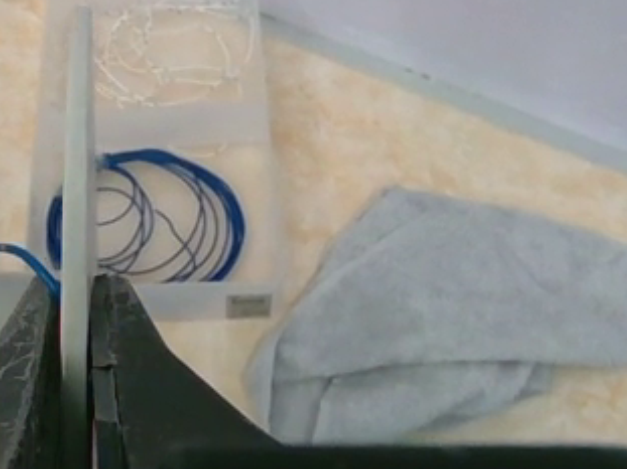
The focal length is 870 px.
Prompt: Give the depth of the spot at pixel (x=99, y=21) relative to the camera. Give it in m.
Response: 0.728 m

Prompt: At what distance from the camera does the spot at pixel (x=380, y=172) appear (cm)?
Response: 68.3 cm

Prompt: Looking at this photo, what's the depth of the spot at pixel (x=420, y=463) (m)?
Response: 0.037 m

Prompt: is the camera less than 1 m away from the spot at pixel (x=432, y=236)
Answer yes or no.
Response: Yes

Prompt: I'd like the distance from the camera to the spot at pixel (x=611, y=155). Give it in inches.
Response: 27.8 in

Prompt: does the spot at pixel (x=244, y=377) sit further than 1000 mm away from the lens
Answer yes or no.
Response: No

